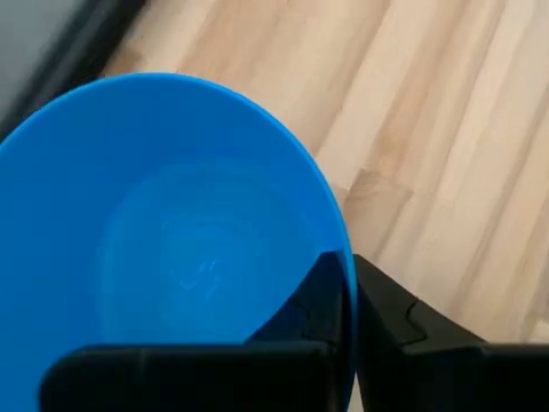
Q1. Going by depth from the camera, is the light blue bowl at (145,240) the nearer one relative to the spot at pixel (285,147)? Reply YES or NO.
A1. NO.

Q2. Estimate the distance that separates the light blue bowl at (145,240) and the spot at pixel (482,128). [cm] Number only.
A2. 16.2

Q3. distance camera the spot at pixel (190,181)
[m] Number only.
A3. 0.141

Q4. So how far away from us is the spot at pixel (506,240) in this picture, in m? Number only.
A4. 0.160

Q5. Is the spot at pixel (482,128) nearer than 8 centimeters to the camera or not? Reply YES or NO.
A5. NO.

